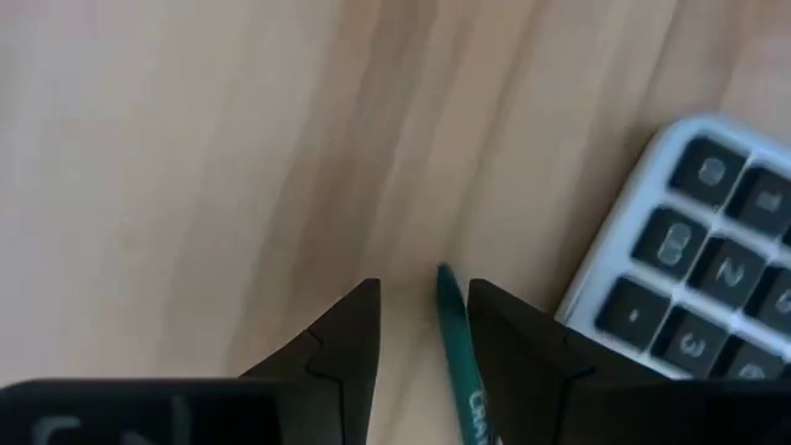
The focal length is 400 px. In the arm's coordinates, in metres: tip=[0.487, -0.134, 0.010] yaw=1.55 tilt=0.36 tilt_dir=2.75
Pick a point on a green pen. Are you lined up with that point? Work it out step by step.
Green pen: at (460, 366)
Where the gripper would land: (427, 290)
Offset right in the image ~ 0.008 m
Offset up in the image ~ -0.022 m
Image right, in the arm's axes = (cos(yaw), sin(yaw)) = (cos(1.55), sin(1.55)) = (0.021, 1.000)
Image up, in the arm's axes = (-sin(yaw), cos(yaw)) = (-1.000, 0.021)
Move = offset right * image right + offset up * image up = 0.008 * (0.021, 1.000) + (-0.022) * (-1.000, 0.021) = (0.022, 0.008) m
New position = tip + move = (0.487, -0.134) + (0.022, 0.008) = (0.509, -0.126) m
Distance to move = sqrt(0.022**2 + 0.008**2) = 0.023 m
Lined up (within 0.02 m)? 0.023 >= 0.02, so no
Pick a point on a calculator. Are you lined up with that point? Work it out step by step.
Calculator: at (705, 272)
Where the gripper would land: (427, 290)
Offset right in the image ~ 0.073 m
Offset up in the image ~ 0.007 m
Image right, in the arm's axes = (cos(yaw), sin(yaw)) = (cos(1.55), sin(1.55)) = (0.021, 1.000)
Image up, in the arm's axes = (-sin(yaw), cos(yaw)) = (-1.000, 0.021)
Move = offset right * image right + offset up * image up = 0.073 * (0.021, 1.000) + 0.007 * (-1.000, 0.021) = (-0.005, 0.073) m
New position = tip + move = (0.487, -0.134) + (-0.005, 0.073) = (0.482, -0.061) m
Distance to move = sqrt((-0.005)**2 + 0.073**2) = 0.073 m
Lined up (within 0.02 m)? 0.073 >= 0.02, so no
